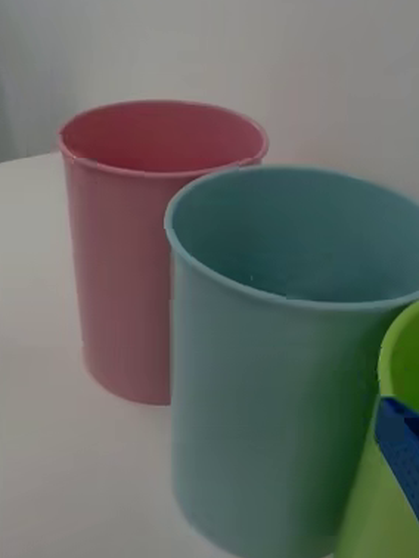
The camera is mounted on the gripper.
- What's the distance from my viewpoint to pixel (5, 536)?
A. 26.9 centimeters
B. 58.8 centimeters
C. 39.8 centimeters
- C
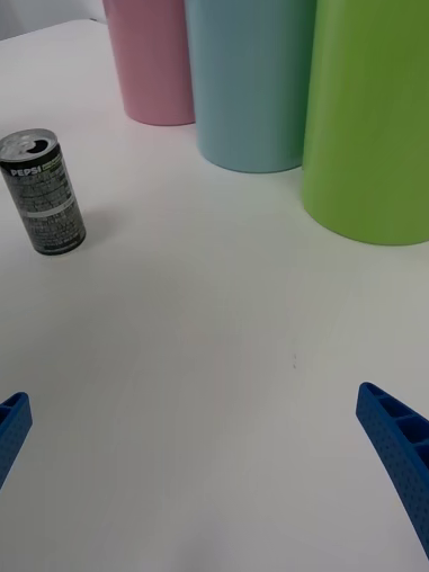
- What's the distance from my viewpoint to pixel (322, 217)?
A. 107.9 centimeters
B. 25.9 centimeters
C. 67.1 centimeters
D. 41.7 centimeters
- D
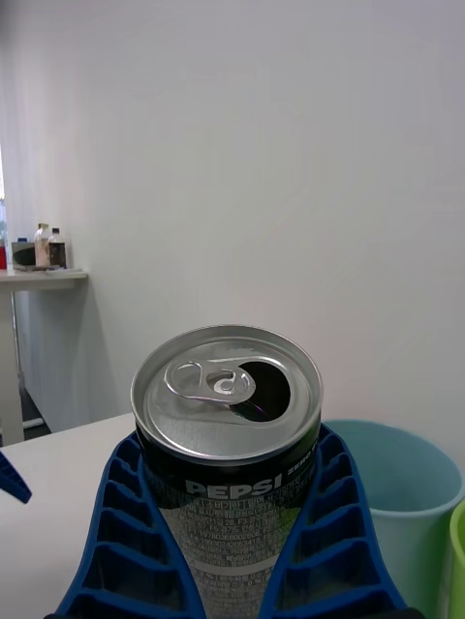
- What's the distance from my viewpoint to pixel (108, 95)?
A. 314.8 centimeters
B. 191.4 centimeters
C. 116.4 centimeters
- C
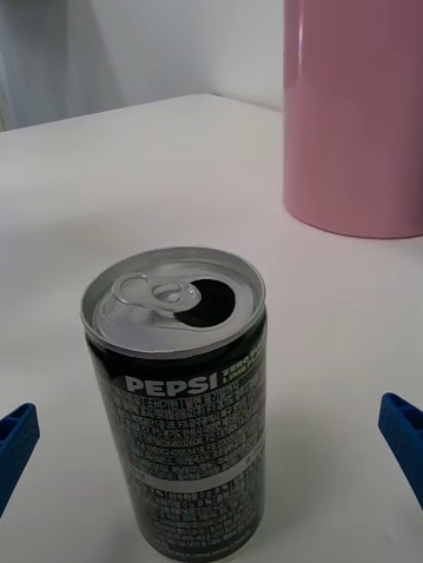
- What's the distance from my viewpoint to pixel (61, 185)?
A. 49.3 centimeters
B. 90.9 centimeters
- A
